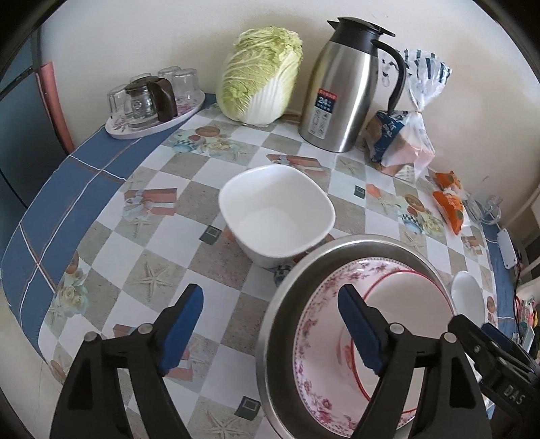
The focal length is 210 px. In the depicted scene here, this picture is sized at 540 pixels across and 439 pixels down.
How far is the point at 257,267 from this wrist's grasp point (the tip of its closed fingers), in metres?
0.103

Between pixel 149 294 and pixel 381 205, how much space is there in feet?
1.191

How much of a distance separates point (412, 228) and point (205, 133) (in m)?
0.420

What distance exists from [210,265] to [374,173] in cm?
33.9

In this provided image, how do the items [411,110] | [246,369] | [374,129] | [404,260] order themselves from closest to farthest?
[246,369]
[404,260]
[411,110]
[374,129]

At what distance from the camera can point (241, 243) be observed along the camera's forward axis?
188 millimetres

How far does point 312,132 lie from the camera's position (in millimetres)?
363

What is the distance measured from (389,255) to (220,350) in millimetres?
201

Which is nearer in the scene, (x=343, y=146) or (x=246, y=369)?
(x=246, y=369)

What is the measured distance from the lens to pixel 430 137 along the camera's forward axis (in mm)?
371

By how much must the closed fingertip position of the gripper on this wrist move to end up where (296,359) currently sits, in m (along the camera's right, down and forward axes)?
(0.021, 0.062, 0.004)

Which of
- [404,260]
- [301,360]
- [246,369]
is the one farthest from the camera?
[404,260]

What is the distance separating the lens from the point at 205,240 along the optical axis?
24.1 centimetres

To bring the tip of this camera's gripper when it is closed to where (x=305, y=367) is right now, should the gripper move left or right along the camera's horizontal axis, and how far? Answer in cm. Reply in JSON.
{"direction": "right", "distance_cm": 3.0}

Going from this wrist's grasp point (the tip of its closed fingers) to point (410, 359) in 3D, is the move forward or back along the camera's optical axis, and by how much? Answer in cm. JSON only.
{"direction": "back", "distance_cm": 8.0}

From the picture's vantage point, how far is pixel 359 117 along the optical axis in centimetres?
31.9

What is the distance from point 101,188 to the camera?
0.265 meters

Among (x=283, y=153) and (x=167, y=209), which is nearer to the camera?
(x=167, y=209)

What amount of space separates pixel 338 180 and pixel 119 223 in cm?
34.5

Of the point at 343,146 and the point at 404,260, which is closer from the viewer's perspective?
the point at 404,260

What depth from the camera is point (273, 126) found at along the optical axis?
0.398 metres

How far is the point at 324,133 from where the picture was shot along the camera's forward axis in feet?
1.146

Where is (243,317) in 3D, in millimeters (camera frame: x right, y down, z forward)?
(-27, 89, 201)

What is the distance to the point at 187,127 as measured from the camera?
36.5 centimetres

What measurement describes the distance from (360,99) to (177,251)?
377mm

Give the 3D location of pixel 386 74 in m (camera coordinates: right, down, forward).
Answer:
(0.216, -0.289, 0.249)

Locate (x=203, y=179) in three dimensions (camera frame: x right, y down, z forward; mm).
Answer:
(-99, -79, 293)
